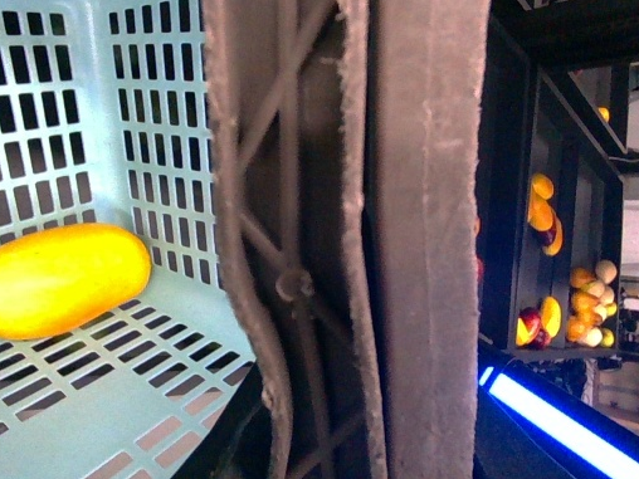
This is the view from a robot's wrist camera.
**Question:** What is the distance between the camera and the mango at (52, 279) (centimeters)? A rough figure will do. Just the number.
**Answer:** 28

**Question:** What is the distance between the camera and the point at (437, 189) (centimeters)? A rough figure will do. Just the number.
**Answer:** 7

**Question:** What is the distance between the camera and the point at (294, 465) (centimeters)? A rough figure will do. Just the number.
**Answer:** 8

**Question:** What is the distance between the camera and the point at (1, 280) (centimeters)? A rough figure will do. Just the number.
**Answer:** 26

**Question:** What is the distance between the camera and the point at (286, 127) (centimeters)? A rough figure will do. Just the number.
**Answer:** 7

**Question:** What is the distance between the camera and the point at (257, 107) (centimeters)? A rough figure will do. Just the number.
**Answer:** 7

